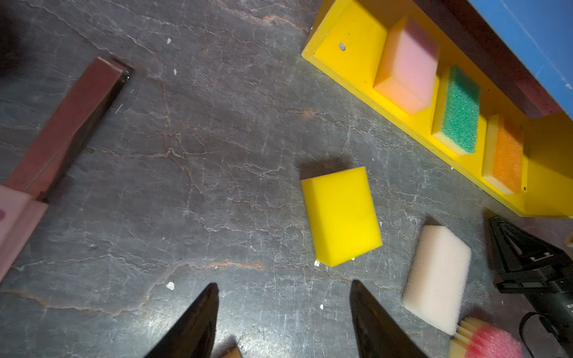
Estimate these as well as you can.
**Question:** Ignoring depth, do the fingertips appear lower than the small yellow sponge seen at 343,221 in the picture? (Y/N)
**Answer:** Y

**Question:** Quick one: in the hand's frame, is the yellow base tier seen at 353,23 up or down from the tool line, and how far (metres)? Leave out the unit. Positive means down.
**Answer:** -0.140

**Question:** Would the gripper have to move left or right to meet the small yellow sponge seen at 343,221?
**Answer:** right

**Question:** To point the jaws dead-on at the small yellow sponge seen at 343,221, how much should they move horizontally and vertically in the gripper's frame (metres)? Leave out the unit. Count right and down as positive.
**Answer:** [0.063, 0.044]

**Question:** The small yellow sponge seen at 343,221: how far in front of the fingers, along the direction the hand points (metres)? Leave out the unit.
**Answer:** 0.105

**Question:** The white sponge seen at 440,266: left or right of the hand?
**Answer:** right

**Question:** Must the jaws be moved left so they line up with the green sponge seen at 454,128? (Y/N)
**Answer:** N

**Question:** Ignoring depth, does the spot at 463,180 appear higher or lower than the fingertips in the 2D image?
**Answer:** higher

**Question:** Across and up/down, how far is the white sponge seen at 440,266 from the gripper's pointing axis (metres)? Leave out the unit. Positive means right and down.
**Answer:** [0.203, 0.124]

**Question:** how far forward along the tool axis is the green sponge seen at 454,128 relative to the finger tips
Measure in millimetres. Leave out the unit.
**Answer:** 228

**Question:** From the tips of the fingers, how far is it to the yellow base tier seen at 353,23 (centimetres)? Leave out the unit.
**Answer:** 31.4

